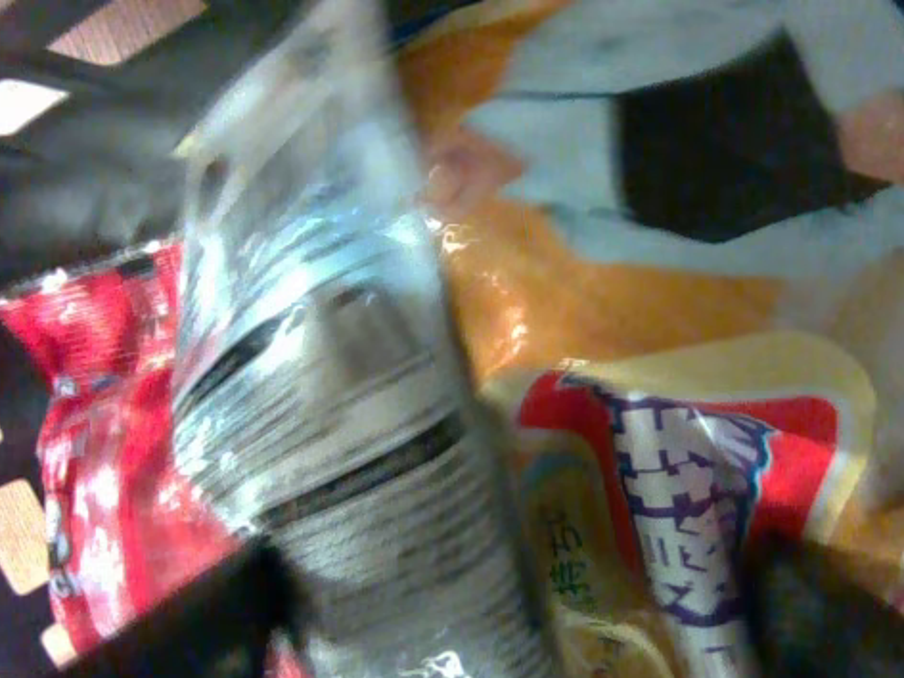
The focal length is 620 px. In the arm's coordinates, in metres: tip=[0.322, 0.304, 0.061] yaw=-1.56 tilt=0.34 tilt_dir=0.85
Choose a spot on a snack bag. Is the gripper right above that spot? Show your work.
Snack bag: pixel (726, 198)
Spot straight below the gripper: (516, 566)
Offset right in the image: about 0.027 m
Offset up in the image: about 0.055 m
Image right, in the arm's axes = (cos(yaw), sin(yaw)) = (cos(-1.56), sin(-1.56)) = (0.011, -1.000)
Image up, in the arm's axes = (-sin(yaw), cos(yaw)) = (1.000, 0.011)
Move = offset right * image right + offset up * image up = 0.027 * (0.011, -1.000) + 0.055 * (1.000, 0.011) = (0.055, -0.026) m
New position = tip + move = (0.322, 0.304) + (0.055, -0.026) = (0.377, 0.278) m
Distance to move = sqrt(0.055^2 + (-0.026)^2) = 0.061 m
Lined up (within 0.02 m)? 0.061 >= 0.02, so no
